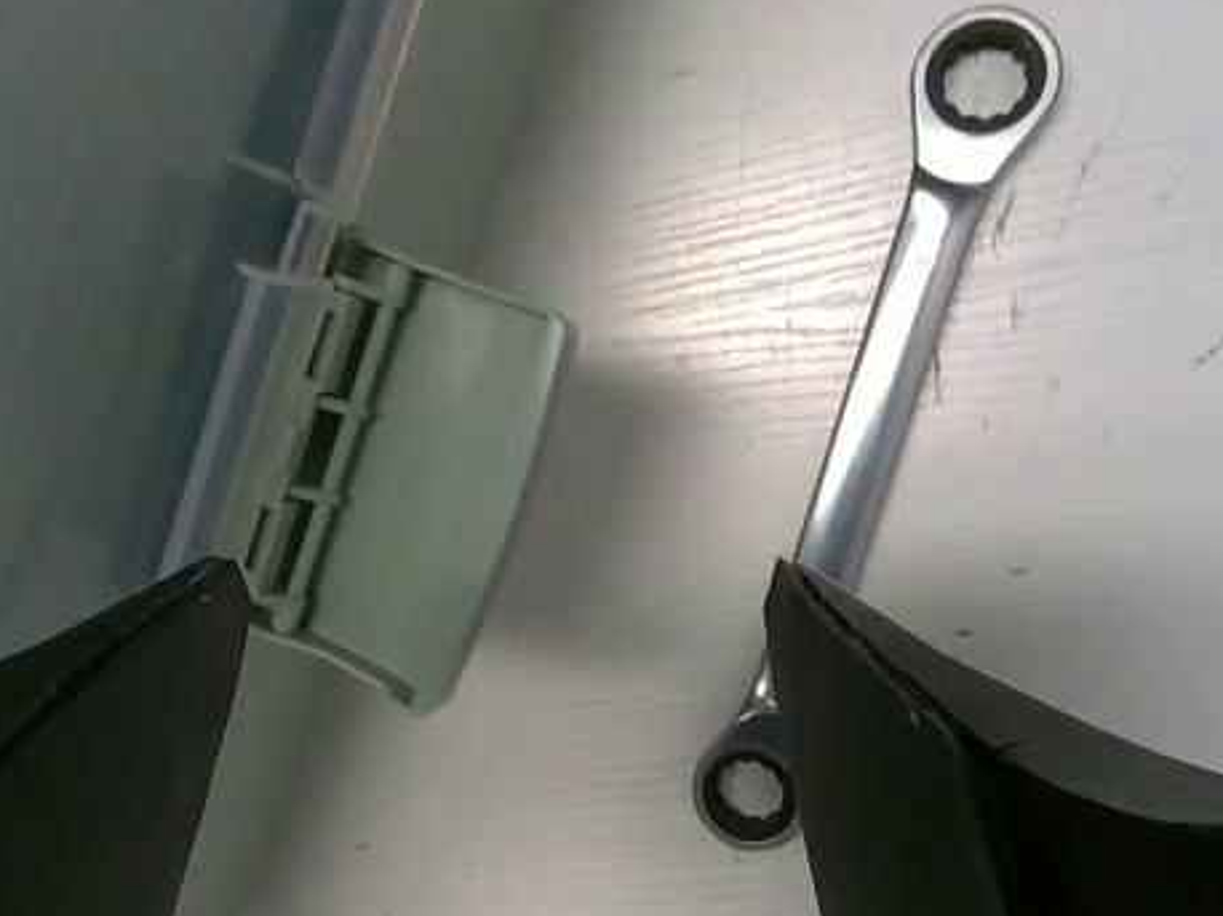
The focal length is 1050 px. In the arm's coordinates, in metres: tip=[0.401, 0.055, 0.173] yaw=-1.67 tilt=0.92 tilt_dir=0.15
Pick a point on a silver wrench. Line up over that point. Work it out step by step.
Silver wrench: pixel (895, 324)
Where the gripper would land: (692, 527)
Error right in the image ≈ 0.055 m
Error up in the image ≈ 0.057 m
Image right, in the arm's axes = (cos(yaw), sin(yaw)) = (cos(-1.67), sin(-1.67)) = (-0.099, -0.995)
Image up, in the arm's axes = (-sin(yaw), cos(yaw)) = (0.995, -0.099)
Move = error right · image right + error up · image up = 0.055 · (-0.099, -0.995) + 0.057 · (0.995, -0.099) = (0.051, -0.060) m
New position = tip + move = (0.401, 0.055) + (0.051, -0.060) = (0.452, -0.005) m
Length of the move = √(0.051² + (-0.060)²) = 0.079 m
Already lined up (within 0.02 m)? 0.079 ≥ 0.02, so no
